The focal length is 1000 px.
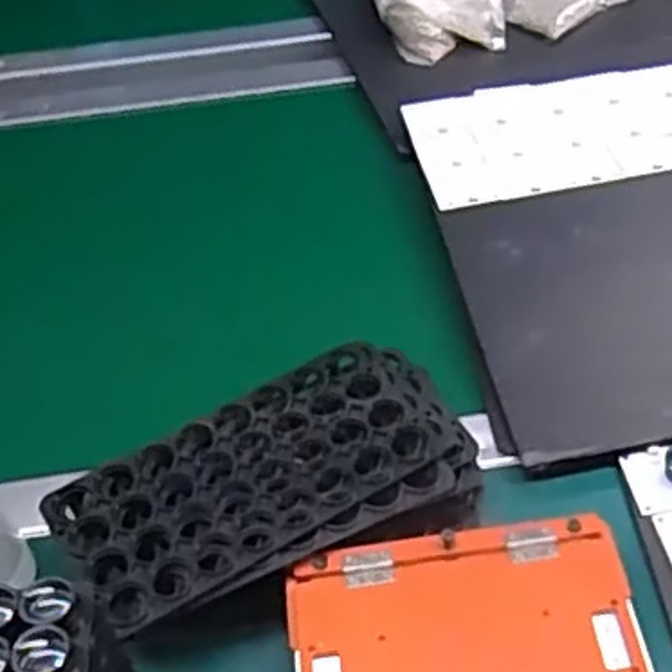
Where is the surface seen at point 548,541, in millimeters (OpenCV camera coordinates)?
(108, 105, 500)

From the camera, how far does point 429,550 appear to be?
506 millimetres

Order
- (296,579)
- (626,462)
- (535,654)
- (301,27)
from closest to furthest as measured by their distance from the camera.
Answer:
(535,654) → (296,579) → (626,462) → (301,27)

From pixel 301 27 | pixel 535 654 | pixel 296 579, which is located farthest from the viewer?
pixel 301 27

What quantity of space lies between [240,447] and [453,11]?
0.513 meters

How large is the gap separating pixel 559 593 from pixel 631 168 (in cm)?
37.8

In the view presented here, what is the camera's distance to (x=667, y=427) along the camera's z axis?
57.6 cm

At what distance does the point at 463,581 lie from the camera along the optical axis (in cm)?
49.1

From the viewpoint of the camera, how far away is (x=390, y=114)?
81.7 centimetres

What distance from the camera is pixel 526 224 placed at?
0.708m

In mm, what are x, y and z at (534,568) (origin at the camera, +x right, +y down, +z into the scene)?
(99, 116, 490)

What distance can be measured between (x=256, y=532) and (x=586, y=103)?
47.1 centimetres

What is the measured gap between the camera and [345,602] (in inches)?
19.36

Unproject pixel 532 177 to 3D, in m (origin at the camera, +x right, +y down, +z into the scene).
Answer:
(0.147, -0.118, 0.745)

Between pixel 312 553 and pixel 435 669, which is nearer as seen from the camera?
pixel 435 669

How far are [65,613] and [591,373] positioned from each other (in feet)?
1.136

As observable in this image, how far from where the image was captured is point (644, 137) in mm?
761

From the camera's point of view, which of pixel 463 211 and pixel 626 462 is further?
pixel 463 211

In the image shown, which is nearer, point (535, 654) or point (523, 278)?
point (535, 654)

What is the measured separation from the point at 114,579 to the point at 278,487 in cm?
9.3

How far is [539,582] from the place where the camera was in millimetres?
483

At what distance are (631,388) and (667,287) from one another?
0.092 meters

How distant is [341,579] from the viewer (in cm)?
50.0
